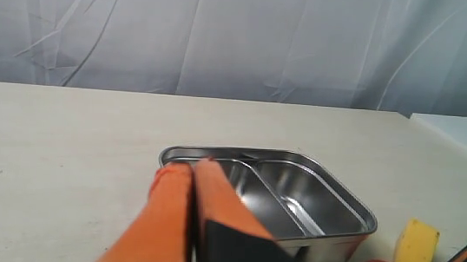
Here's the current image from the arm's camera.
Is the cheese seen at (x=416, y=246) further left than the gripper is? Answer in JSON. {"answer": false}
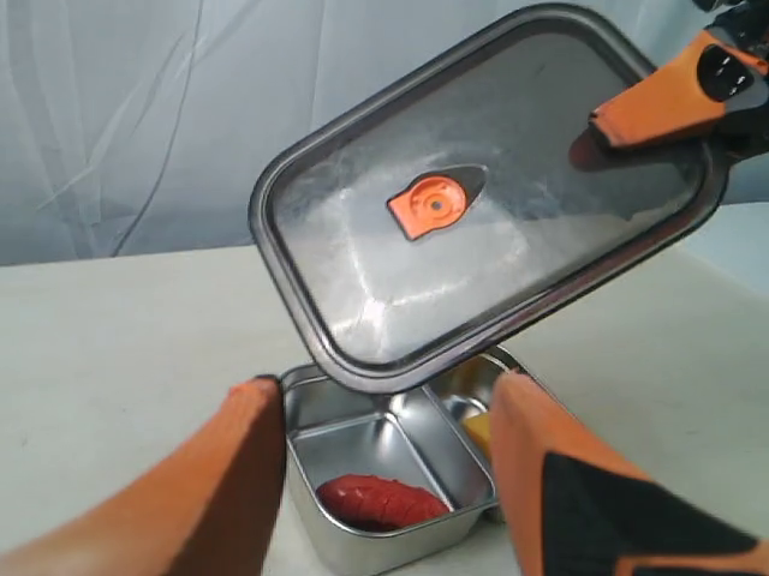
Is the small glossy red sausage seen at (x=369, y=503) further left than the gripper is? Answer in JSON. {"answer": true}
